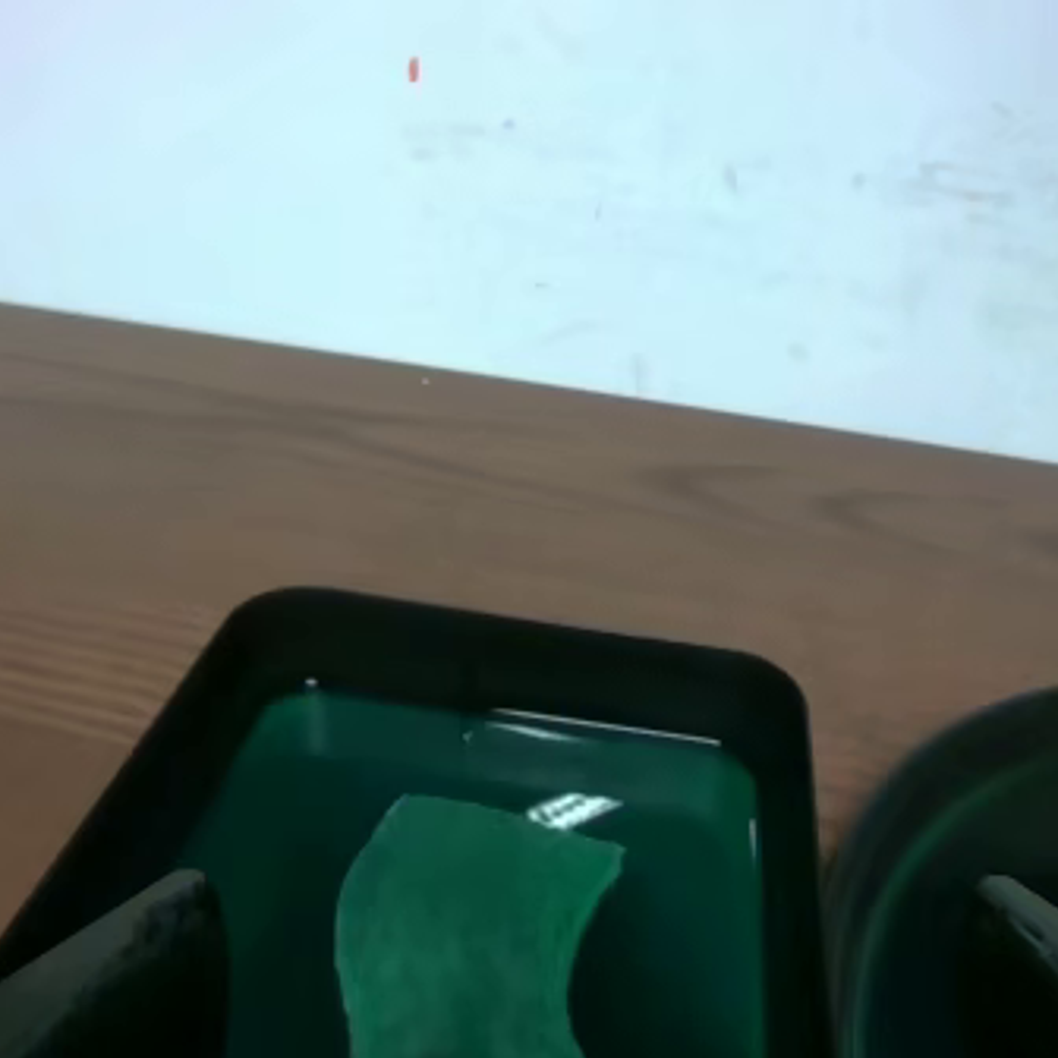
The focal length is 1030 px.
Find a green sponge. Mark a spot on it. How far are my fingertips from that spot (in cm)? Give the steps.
Where the fingertips would meet: pixel (585, 931), depth ~ 9.5 cm
Green sponge: pixel (470, 895), depth ~ 26.0 cm
Ahead = object depth - fingertip depth = 26.0 - 9.5 = 16.5 cm
Right of the fingertips ~ -3.1 cm
Down from the fingertips ~ 4.9 cm
Straight-line distance = sqrt(ahead**2 + right**2 + down**2) = sqrt(16.5**2 + (-3.1)**2 + 4.9**2) = 17.5 cm
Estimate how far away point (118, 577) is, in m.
0.41
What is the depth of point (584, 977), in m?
0.28
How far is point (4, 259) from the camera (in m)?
0.62
